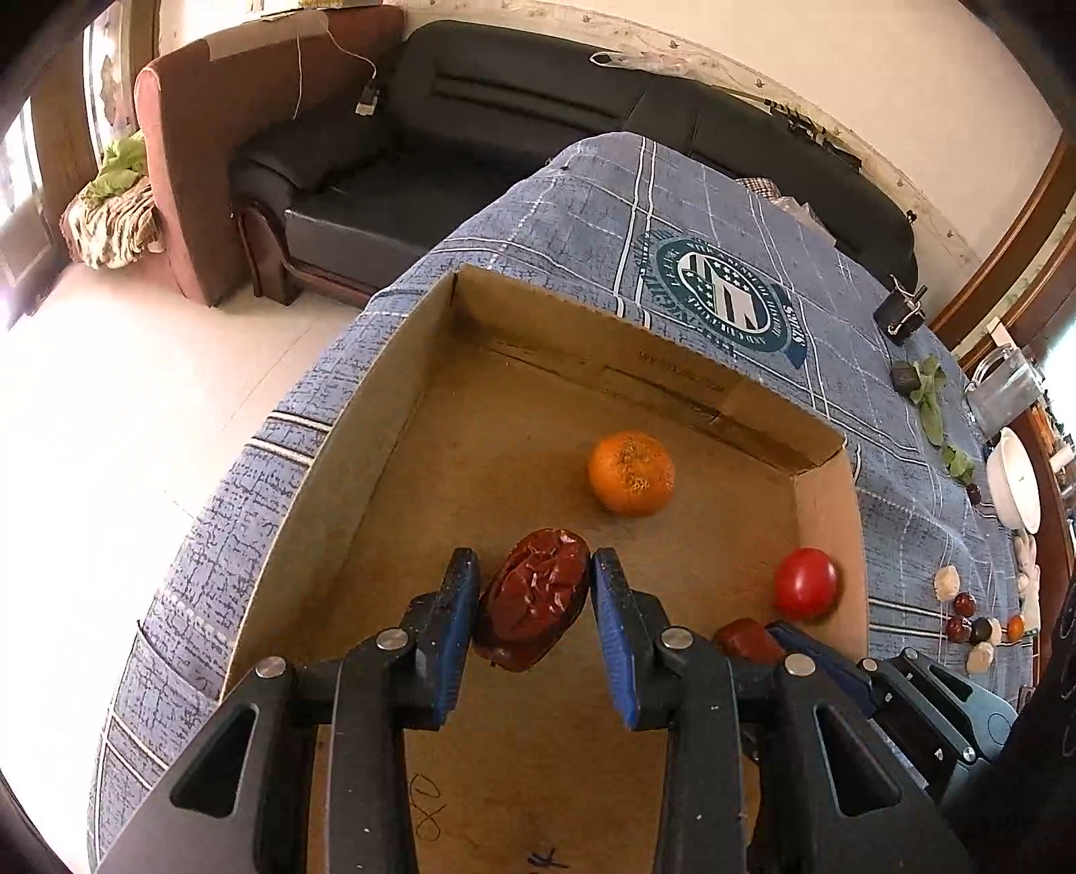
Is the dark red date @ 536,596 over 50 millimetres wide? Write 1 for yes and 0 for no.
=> 0
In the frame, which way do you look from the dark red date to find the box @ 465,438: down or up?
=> up
